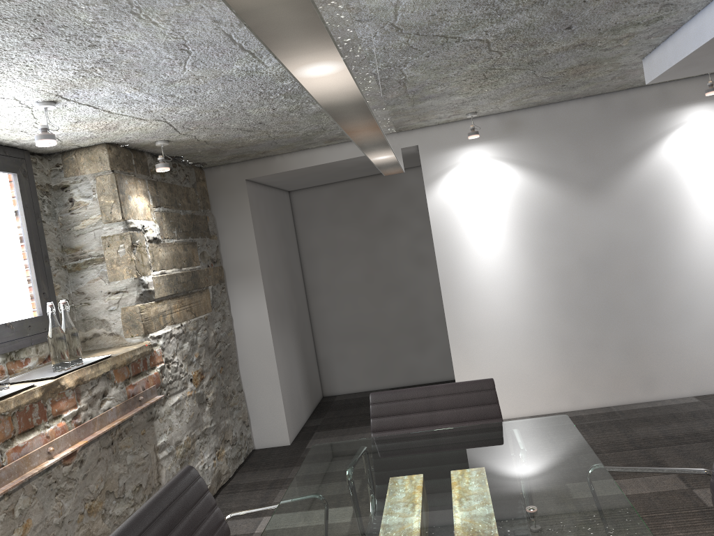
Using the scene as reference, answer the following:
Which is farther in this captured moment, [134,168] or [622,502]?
[134,168]

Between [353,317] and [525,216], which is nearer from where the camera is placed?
[525,216]

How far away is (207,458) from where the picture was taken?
3.79 m

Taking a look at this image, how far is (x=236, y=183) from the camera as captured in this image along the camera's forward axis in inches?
181

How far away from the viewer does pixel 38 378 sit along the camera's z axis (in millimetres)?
2492

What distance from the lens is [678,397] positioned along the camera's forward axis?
428cm

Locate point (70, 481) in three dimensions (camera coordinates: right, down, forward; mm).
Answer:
(-1154, 859, 2494)

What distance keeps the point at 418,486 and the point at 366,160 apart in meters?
3.31

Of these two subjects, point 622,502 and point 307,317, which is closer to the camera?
point 622,502

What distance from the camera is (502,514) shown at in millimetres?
1490

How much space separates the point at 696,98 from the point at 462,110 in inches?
63.4

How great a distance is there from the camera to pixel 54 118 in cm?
267

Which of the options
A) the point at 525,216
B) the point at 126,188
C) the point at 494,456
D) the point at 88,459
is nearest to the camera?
the point at 494,456

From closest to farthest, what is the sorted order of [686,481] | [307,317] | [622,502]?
1. [622,502]
2. [686,481]
3. [307,317]

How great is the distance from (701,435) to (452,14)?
284cm

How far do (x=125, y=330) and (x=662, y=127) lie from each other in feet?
12.0

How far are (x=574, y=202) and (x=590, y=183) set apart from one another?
166 millimetres

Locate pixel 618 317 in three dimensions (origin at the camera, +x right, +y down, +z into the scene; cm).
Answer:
(181, 34, 430)

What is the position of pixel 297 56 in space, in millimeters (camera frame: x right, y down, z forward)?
(-68, -242, 706)

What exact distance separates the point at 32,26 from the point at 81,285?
6.08 ft

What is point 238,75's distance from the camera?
8.13 feet

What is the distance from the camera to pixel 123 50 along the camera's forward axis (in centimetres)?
202

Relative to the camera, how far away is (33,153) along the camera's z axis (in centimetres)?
323
